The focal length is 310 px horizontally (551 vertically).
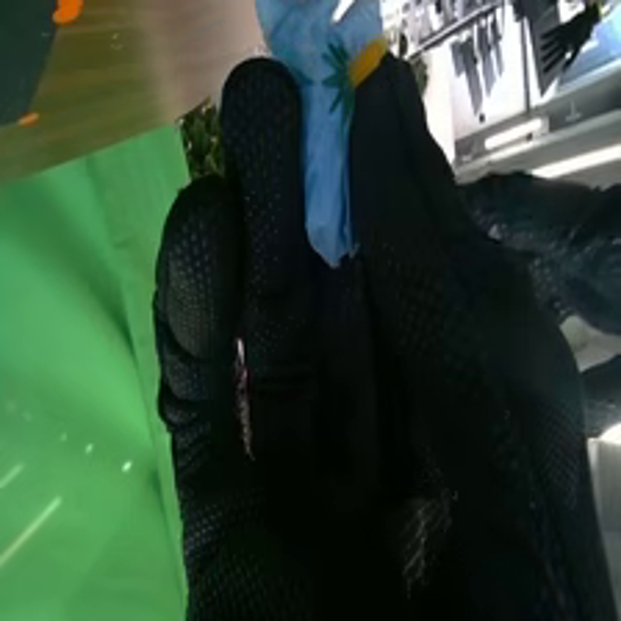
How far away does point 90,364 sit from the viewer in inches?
45.32

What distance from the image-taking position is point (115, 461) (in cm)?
120.0

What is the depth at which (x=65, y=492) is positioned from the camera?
1.058 meters

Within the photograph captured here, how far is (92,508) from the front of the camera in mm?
1123

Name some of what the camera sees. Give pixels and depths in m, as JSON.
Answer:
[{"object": "green cloth", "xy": [70, 347], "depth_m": 1.101}]

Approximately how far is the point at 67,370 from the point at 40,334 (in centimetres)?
10.5

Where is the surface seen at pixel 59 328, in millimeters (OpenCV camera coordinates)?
(-880, 39, 1075)

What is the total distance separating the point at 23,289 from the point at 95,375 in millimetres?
268

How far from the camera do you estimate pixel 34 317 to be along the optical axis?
1.020m

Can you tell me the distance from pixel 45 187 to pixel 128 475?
659mm

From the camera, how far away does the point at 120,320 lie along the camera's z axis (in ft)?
4.102

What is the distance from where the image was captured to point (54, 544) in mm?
1020

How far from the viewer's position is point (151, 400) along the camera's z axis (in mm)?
1293

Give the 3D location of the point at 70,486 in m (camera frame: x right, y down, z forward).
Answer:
(-0.839, 0.347, 1.072)

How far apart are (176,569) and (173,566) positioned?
0.61 inches
